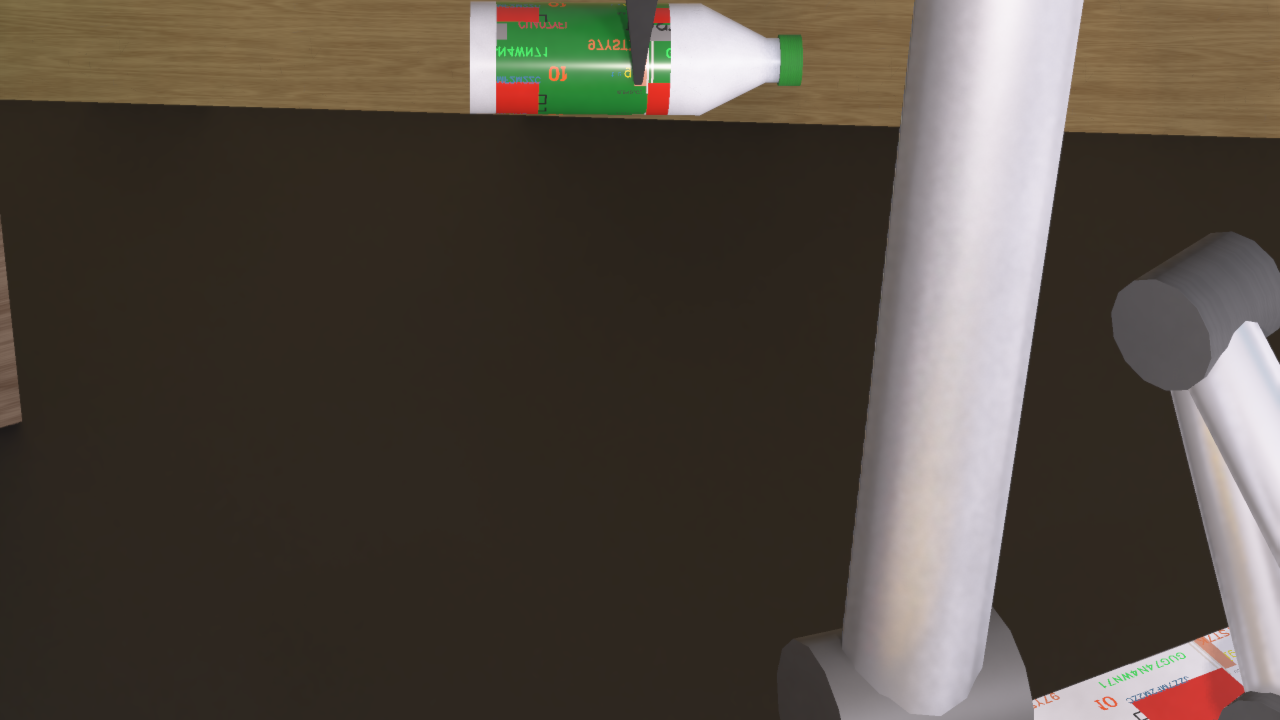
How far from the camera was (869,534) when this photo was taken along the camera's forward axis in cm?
156.1

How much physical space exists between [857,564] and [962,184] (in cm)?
24.6

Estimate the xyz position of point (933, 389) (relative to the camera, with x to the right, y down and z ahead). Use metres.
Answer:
(0.136, 0.014, 1.487)

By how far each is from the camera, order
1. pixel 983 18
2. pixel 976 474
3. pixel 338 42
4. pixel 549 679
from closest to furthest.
1. pixel 983 18
2. pixel 976 474
3. pixel 549 679
4. pixel 338 42

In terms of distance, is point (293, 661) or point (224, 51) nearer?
point (293, 661)

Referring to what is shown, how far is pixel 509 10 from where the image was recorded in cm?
186.1

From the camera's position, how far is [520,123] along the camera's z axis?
4.51 meters

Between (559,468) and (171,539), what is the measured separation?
0.47 meters

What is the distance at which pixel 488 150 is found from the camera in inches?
175.13

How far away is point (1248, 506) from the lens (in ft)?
5.21

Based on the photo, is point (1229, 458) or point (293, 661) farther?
point (293, 661)

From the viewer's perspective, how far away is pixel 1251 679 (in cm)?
165.8

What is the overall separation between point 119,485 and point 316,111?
3.055ft

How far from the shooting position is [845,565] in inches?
143.82

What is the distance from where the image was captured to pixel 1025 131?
4.595 ft

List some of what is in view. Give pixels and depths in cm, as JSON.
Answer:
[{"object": "bottle", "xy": [598, 59], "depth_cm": 185.2}]

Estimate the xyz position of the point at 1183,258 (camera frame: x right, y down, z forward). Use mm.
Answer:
(271, -51, 1603)

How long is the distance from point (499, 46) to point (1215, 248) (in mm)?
457
